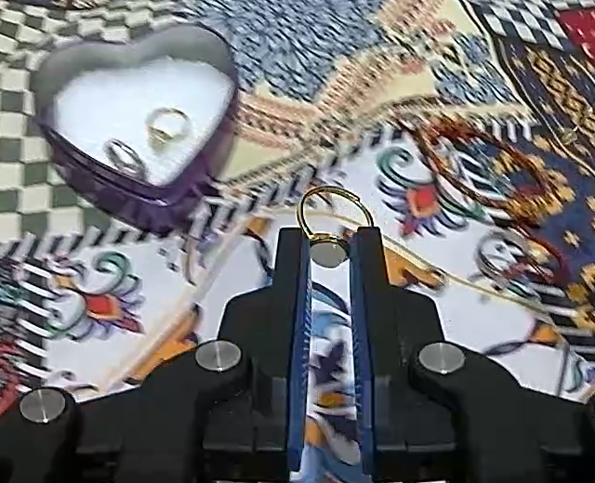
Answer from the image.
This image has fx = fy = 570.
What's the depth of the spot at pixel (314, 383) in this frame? 0.178 m
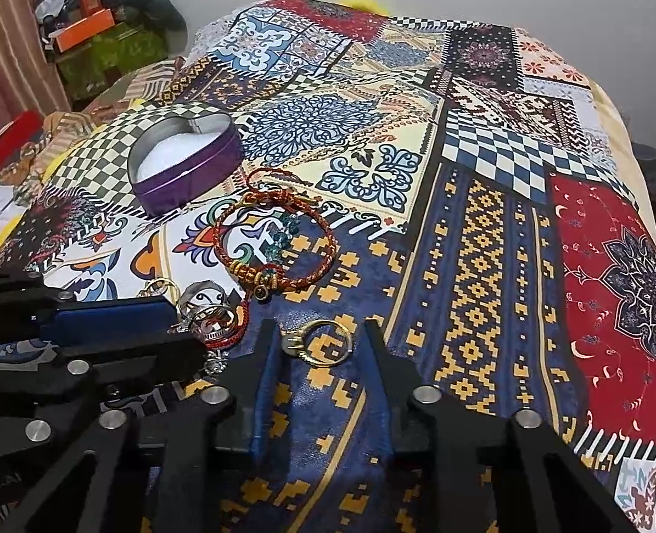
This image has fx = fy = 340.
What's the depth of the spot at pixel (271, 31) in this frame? 0.481 m
